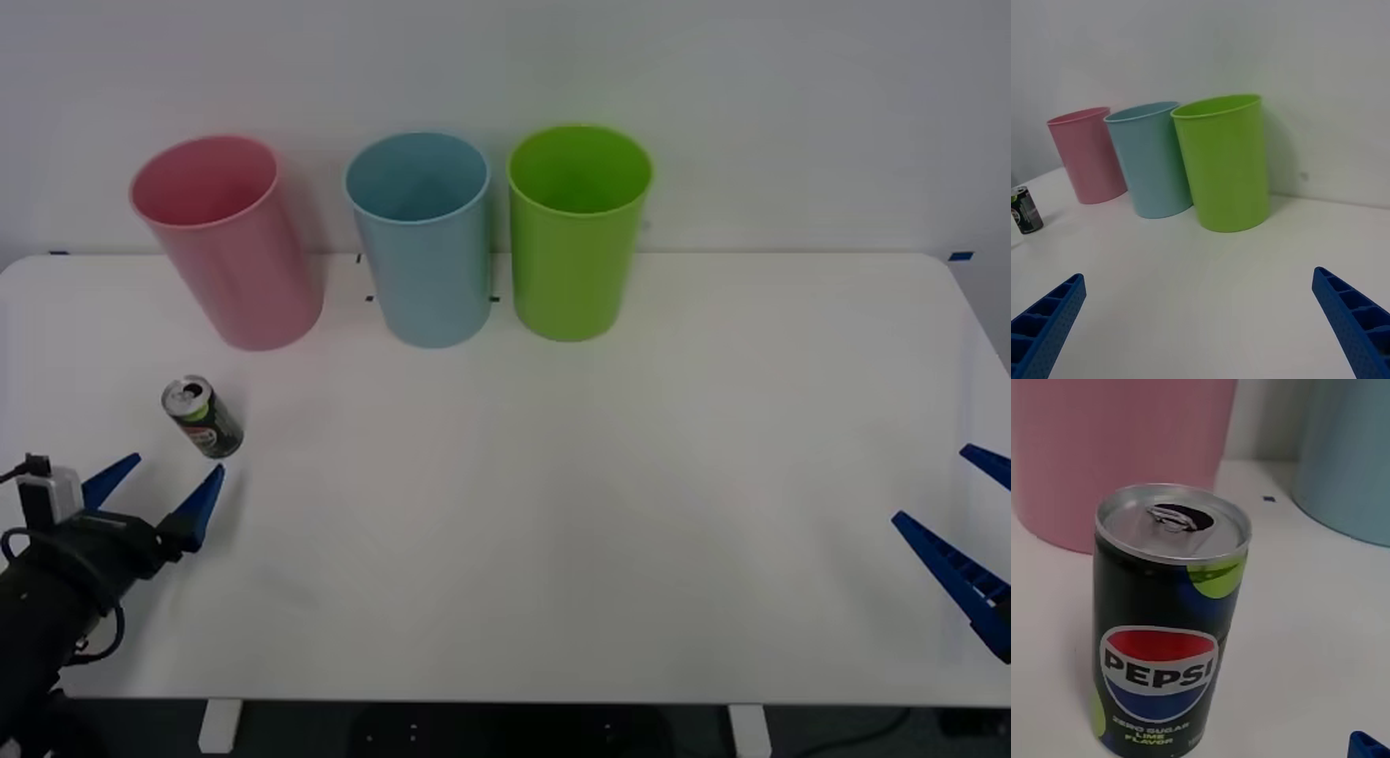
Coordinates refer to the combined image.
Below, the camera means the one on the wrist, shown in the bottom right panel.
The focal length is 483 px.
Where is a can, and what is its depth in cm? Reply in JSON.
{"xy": [1171, 624], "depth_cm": 15.3}
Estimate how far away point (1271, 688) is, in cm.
24.1
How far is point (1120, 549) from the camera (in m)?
0.14
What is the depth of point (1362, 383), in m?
0.34
